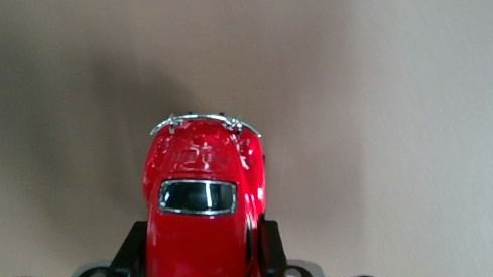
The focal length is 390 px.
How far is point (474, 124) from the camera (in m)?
0.14
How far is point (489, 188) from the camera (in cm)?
14.8
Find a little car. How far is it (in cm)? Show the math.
Location: (204, 184)
Endpoints: (147, 222), (258, 222)
Size in pixels = 258 - 147 = 111 px
True size ≈ 3.7 cm
Depth = focal length · true size / size in pixels = 390 · 3.7 / 111 = 13.0 cm
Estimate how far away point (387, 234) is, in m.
0.16
